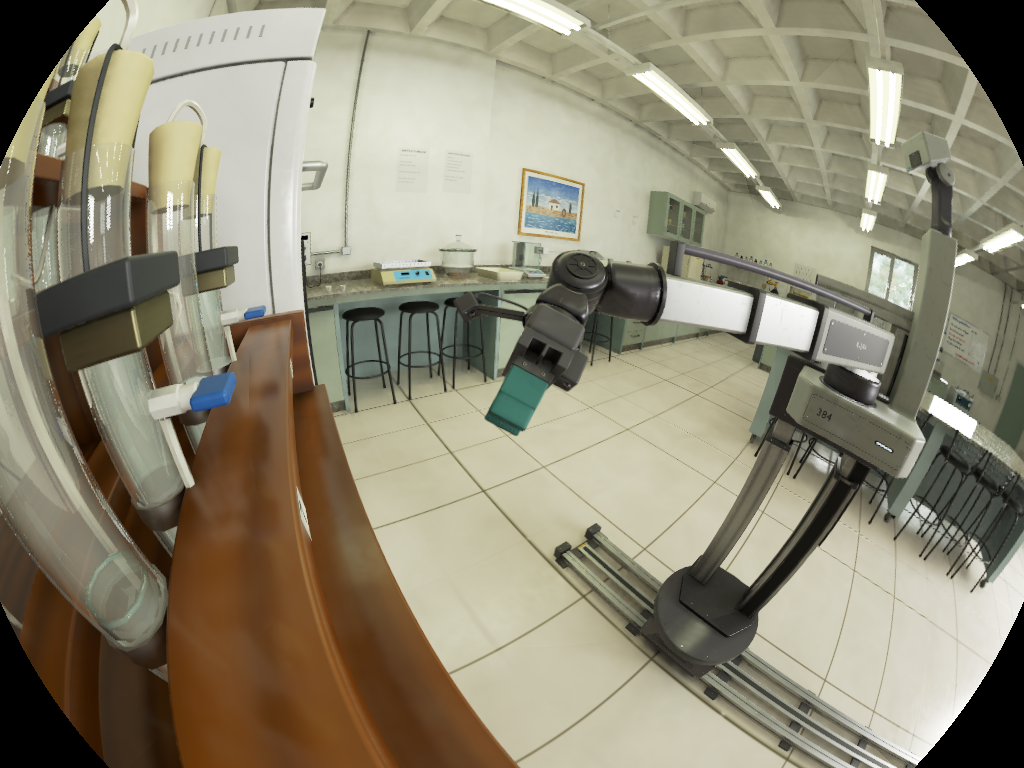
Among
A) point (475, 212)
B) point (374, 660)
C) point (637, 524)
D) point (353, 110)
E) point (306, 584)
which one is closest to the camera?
point (306, 584)

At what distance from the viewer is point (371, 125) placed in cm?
208.2

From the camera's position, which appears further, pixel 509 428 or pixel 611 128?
pixel 611 128

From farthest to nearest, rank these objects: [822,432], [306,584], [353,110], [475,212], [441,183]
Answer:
1. [475,212]
2. [441,183]
3. [353,110]
4. [822,432]
5. [306,584]

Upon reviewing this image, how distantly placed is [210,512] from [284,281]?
543 millimetres

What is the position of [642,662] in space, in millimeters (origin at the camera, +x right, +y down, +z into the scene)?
(487, 1040, 880)

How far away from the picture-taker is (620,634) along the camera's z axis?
1006 millimetres

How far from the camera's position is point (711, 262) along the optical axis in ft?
20.930

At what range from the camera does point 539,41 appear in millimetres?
2131

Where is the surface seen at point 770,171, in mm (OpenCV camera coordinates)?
(4591, -3774, 3834)

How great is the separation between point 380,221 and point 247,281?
253.0cm

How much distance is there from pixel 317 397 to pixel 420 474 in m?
1.609

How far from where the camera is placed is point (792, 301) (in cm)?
35.8

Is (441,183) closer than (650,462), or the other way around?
(650,462)

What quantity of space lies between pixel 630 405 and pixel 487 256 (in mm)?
2085

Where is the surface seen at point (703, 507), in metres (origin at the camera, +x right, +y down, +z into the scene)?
(1.131, 0.730, 1.667)

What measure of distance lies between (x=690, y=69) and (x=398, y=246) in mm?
3553

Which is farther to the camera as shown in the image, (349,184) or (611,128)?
(611,128)

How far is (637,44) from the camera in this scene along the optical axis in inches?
68.02

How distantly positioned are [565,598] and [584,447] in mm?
1164

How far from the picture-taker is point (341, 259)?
97.28 inches

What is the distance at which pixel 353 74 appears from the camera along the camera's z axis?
1745mm

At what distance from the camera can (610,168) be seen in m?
3.790
